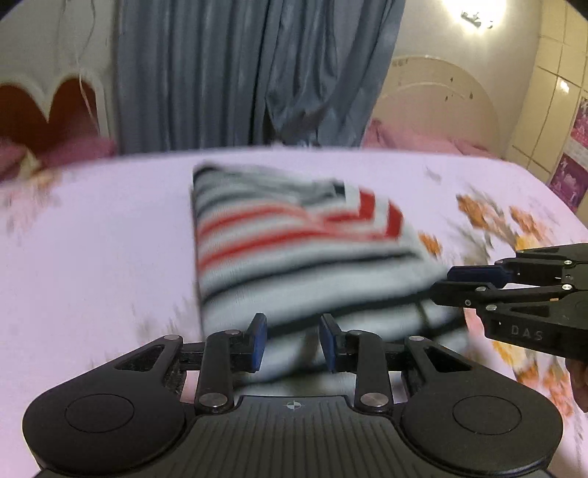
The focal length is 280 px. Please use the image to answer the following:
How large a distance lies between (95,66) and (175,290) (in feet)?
5.08

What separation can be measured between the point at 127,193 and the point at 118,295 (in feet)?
0.60

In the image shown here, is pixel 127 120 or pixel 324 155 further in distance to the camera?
pixel 127 120

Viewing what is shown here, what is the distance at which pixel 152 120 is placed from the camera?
3.911ft

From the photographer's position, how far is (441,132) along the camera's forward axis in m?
1.75

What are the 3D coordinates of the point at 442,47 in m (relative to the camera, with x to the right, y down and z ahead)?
(1.024, -1.435, 1.282)

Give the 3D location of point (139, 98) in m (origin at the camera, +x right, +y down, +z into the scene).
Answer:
(-0.800, -0.806, 1.082)

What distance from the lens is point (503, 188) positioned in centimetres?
53.6

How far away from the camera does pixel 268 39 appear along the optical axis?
106.2 centimetres

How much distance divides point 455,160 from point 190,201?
650 mm

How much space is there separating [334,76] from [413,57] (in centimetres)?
69.8

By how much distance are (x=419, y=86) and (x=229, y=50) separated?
124.1 cm

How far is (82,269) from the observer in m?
0.23

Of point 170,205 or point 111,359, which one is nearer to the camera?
point 111,359

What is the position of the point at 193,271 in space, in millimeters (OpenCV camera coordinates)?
(-98, 16, 254)

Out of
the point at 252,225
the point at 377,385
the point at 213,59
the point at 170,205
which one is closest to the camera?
the point at 377,385

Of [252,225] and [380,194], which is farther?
[380,194]

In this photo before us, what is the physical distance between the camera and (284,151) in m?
0.48

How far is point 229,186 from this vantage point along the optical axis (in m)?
0.30

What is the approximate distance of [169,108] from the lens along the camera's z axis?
119.2 centimetres

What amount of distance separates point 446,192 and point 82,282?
0.58m

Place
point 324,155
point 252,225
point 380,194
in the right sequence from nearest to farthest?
point 252,225 < point 380,194 < point 324,155

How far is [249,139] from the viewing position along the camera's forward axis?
146.1 centimetres
